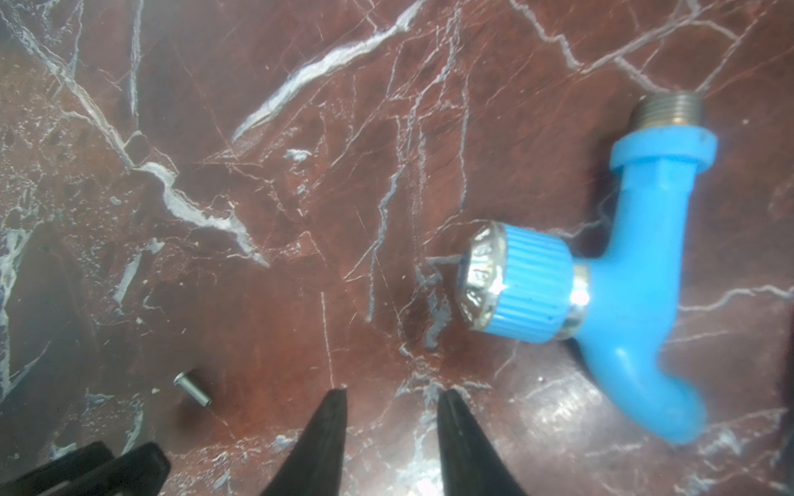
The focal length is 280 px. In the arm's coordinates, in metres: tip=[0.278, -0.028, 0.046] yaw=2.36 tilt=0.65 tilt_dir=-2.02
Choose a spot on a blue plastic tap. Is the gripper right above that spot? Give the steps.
Blue plastic tap: pixel (601, 279)
Spot straight below the gripper: (411, 372)
Error right in the picture ≈ 0.069 m
Error up in the picture ≈ 0.039 m
Picture right, in the arm's axes = (cos(yaw), sin(yaw)) = (cos(2.36), sin(2.36)) = (-0.710, 0.704)
Picture up, in the arm's axes = (-sin(yaw), cos(yaw)) = (-0.704, -0.710)
Move = error right × picture right + error up × picture up = 0.069 × (-0.710, 0.704) + 0.039 × (-0.704, -0.710) = (-0.076, 0.021) m
Target = tip + move = (0.278, -0.028) + (-0.076, 0.021) = (0.202, -0.007) m
Distance to move = √((-0.076)² + 0.021²) = 0.079 m
Lined up (within 0.02 m)? 0.079 ≥ 0.02, so no
